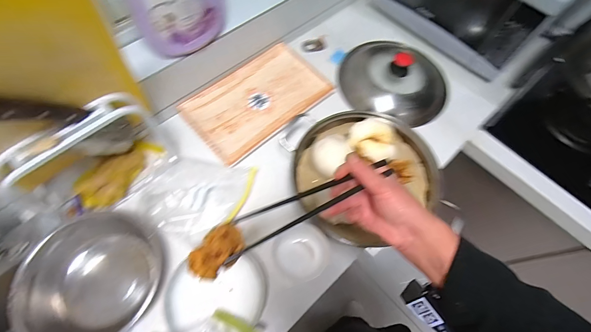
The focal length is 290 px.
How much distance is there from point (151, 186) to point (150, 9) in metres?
0.35

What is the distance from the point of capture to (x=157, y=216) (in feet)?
1.98

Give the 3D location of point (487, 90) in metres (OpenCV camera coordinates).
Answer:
(0.533, -0.210, 0.805)

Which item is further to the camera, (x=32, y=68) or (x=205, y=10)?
(x=205, y=10)

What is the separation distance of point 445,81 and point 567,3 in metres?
0.28

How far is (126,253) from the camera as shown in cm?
56.6

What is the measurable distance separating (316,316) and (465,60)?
107.4 cm

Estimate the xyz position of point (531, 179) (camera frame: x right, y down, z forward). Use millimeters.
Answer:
(576, 32, 709)

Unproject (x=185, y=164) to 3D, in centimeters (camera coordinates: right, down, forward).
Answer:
(-25.2, -0.4, 66.2)

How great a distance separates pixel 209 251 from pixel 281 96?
557 mm

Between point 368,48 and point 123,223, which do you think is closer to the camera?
point 123,223

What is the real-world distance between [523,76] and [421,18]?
0.31 metres

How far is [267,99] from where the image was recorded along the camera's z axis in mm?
766

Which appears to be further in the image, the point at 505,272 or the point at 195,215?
the point at 195,215

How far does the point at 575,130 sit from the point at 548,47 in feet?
0.74

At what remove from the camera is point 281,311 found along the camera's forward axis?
56.3cm

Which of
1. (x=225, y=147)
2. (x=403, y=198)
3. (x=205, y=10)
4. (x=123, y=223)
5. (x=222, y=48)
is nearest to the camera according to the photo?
(x=403, y=198)

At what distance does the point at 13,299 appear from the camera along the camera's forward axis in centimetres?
47.5

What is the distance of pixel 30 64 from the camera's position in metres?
0.34

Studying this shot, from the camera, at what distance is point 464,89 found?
0.81 m

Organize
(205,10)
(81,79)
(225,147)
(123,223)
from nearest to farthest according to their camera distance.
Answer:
(81,79) → (123,223) → (205,10) → (225,147)

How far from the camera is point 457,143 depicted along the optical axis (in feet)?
2.52

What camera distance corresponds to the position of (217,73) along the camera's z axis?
795 mm
